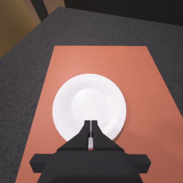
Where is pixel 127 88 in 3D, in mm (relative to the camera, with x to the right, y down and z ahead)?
(89, -8, 164)

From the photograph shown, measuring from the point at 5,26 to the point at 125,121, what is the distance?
649 mm

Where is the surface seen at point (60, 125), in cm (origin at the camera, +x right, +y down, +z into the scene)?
(-5.4, 5.8, 11.5)

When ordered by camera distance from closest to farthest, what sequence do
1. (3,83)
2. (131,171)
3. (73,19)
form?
(131,171)
(3,83)
(73,19)

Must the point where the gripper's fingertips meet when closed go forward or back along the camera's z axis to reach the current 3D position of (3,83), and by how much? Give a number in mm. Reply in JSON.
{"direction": "forward", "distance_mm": 64}

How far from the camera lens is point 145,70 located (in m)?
0.186

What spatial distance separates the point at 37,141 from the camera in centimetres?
12.0

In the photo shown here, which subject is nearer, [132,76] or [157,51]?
[132,76]

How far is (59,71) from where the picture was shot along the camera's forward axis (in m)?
0.179

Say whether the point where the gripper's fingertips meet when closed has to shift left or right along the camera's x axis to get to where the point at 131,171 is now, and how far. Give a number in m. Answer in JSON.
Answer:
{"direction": "right", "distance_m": 0.023}

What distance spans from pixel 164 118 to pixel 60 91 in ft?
0.729

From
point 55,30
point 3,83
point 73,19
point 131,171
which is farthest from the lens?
point 73,19

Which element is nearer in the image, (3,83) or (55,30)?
(3,83)

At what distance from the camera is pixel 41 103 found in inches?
5.74

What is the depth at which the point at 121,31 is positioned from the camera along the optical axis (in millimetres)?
259

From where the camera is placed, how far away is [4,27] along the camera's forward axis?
325 millimetres

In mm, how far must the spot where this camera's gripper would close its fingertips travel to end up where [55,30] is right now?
344

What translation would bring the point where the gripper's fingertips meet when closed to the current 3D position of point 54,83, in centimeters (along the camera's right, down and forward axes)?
(-9.0, -6.7, 6.6)

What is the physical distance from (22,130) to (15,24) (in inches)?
22.23

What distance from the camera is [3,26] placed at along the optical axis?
0.323 meters

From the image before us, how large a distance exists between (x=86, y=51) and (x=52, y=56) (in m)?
0.103

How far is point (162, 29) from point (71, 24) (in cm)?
36.9

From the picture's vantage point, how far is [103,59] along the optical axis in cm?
20.0

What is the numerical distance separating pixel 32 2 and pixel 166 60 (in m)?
1.905

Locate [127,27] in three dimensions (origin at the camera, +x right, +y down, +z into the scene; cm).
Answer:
(14.5, -25.9, 27.1)

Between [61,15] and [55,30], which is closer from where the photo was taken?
[55,30]

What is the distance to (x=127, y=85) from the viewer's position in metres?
0.167
